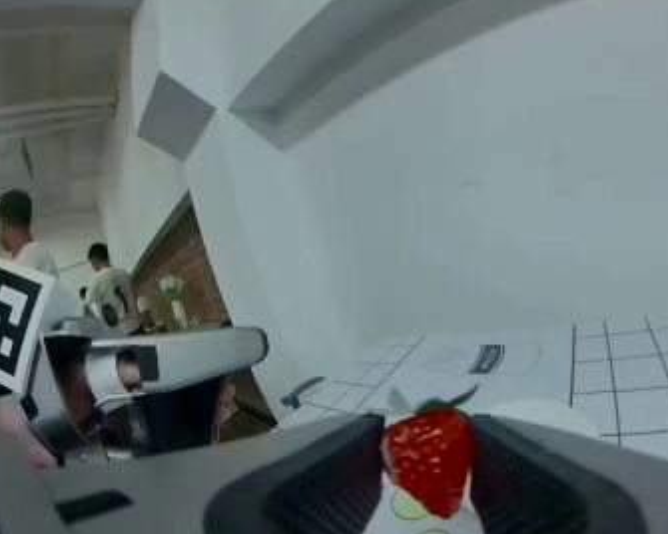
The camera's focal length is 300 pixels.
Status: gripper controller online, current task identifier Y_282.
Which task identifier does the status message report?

The reported task identifier is Y_282.

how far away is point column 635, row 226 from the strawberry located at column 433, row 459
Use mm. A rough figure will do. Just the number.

540

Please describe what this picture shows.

A gripper with dark jaws holds a red strawberry above a white surface marked with grid lines, while another mechanical device and several people are visible to the left.

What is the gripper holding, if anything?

A red strawberry

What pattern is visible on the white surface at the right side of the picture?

A grid of dark lines

